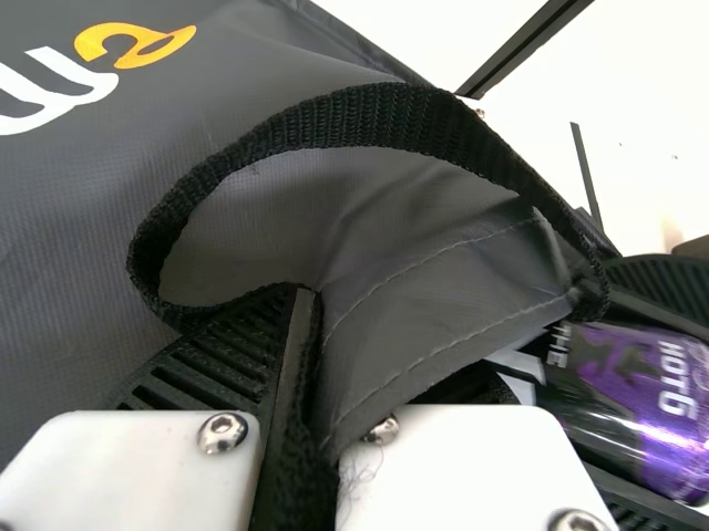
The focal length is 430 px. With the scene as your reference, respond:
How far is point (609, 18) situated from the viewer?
69.4cm

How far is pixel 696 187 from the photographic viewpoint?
2.239 ft

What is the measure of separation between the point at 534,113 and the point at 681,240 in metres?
0.304

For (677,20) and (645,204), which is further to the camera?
(677,20)

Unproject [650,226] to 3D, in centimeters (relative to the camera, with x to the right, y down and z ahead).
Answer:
(41.6, -4.6, 60.1)

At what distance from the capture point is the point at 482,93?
1.645ft

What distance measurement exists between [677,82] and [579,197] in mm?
405

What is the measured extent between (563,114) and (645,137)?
0.181 metres

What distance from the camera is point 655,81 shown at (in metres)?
0.708

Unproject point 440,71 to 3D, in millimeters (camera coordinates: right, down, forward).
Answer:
(93, -203, 466)

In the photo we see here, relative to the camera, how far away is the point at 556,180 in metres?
0.538

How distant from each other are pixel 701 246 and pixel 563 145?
23.1 cm

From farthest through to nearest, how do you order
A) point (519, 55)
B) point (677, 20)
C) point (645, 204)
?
1. point (677, 20)
2. point (645, 204)
3. point (519, 55)

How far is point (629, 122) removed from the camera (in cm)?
63.8

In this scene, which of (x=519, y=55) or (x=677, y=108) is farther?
(x=677, y=108)

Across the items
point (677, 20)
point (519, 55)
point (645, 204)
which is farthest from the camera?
point (677, 20)

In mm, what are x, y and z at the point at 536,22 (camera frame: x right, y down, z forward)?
(173, -224, 405)

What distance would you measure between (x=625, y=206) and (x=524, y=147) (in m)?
0.184

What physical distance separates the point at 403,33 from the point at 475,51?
0.083 meters

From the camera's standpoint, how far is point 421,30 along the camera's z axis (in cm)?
40.6

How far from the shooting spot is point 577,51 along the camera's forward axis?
0.631 m

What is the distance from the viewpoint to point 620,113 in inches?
24.89
